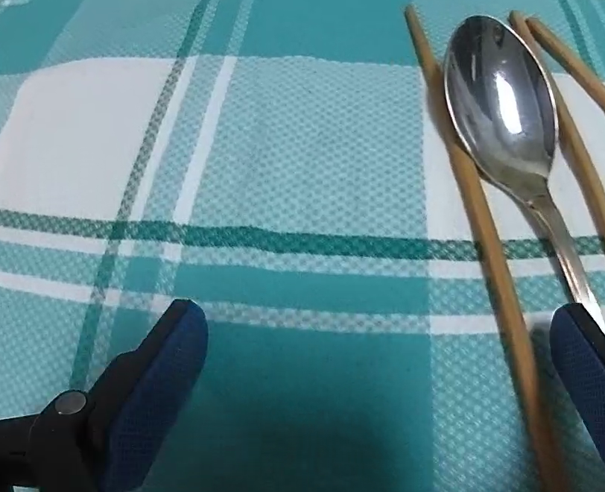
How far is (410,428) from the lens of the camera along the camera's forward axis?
0.106m

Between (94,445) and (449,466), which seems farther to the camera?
(449,466)

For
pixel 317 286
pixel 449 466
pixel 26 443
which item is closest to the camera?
pixel 26 443

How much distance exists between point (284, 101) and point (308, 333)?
8.2 centimetres

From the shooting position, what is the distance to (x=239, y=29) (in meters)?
0.177

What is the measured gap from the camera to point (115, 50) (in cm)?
17.9

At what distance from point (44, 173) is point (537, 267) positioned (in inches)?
6.72

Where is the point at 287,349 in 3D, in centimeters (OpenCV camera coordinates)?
(-0.4, 2.7, 11.8)

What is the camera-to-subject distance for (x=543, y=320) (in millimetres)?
114

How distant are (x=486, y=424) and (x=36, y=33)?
0.853 ft

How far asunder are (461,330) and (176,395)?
0.242 ft

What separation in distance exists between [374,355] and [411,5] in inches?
5.90

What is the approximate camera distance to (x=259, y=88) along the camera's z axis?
0.160m

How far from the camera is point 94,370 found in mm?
119

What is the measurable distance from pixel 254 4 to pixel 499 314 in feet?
0.535

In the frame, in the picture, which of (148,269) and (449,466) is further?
(148,269)

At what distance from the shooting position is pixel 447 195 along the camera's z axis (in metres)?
0.134

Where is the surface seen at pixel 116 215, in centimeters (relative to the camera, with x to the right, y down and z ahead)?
(-6.1, -0.8, 14.1)

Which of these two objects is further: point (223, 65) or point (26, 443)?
point (223, 65)

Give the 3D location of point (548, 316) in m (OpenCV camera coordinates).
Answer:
(0.067, 0.021, 0.114)

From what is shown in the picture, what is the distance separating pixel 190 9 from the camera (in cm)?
18.8

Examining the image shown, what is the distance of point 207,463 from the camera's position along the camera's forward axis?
10.6 cm

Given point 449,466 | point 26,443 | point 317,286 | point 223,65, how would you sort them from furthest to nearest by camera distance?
point 223,65 → point 317,286 → point 449,466 → point 26,443
